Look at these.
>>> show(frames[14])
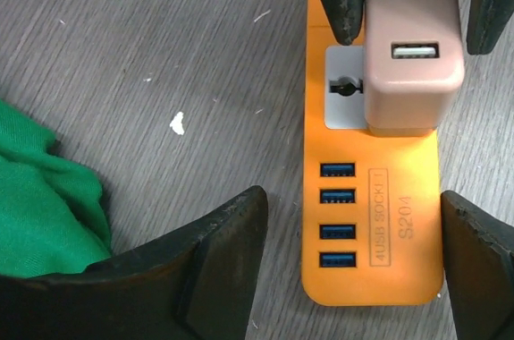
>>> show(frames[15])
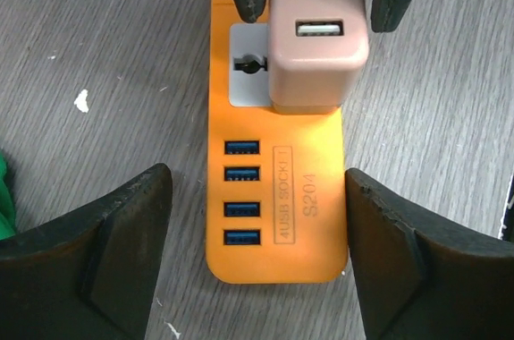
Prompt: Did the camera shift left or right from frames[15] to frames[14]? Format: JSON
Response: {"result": "left"}

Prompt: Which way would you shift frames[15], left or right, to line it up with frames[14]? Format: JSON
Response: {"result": "right"}

